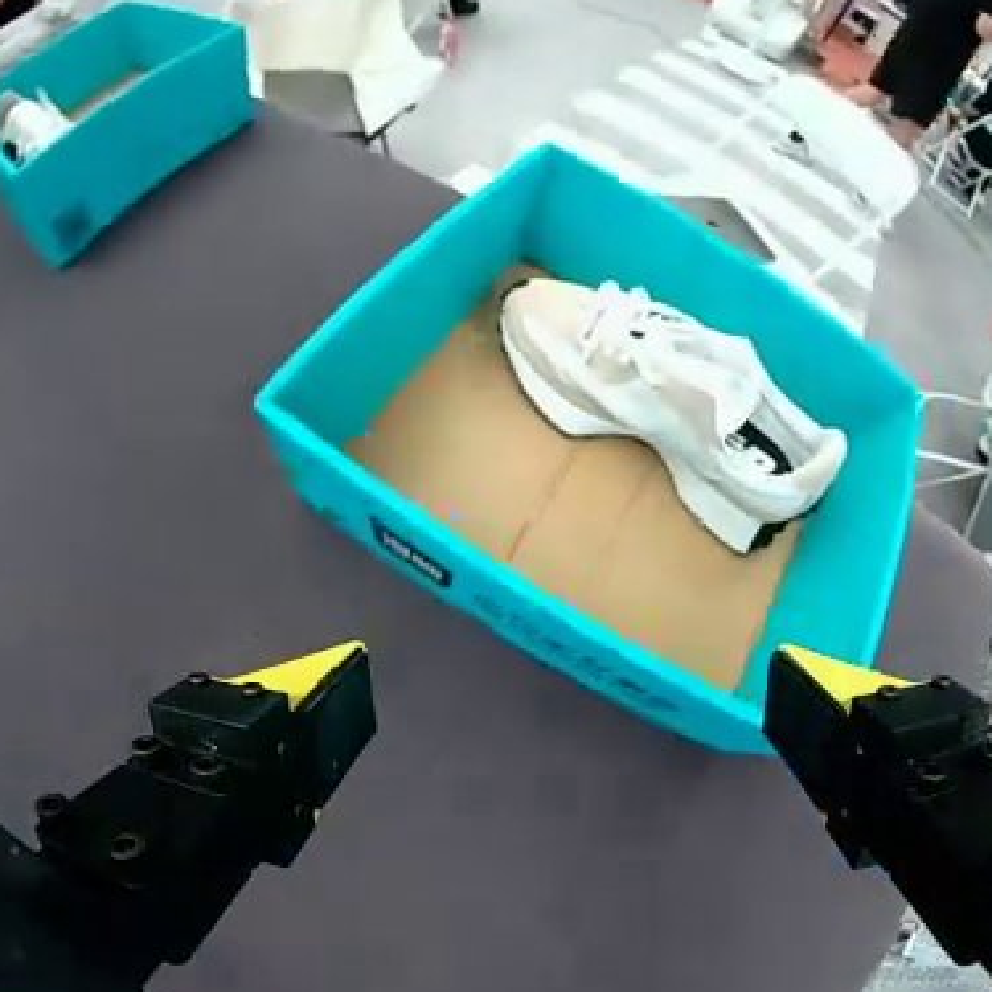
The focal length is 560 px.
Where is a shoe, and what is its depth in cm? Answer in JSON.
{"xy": [615, 363], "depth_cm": 38.1}
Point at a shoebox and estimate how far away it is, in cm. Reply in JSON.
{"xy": [562, 540], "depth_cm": 40.9}
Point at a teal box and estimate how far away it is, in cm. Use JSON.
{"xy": [554, 212], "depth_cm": 44.7}
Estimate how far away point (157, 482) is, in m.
0.34
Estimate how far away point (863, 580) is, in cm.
33.2
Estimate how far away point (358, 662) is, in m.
0.11
